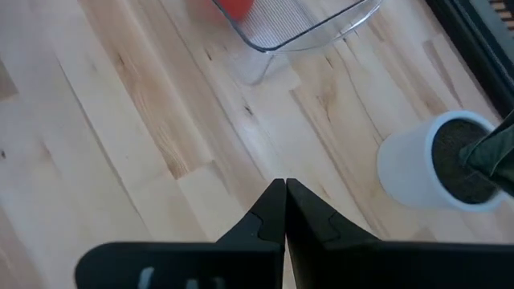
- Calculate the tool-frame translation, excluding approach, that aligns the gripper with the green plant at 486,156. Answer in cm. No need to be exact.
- right: 17 cm and down: 2 cm
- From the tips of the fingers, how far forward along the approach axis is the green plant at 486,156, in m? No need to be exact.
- 0.09 m
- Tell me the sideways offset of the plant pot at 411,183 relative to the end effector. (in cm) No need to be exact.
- right: 14 cm
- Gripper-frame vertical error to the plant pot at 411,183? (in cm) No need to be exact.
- down: 7 cm
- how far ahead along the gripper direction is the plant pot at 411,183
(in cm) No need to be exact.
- 13 cm
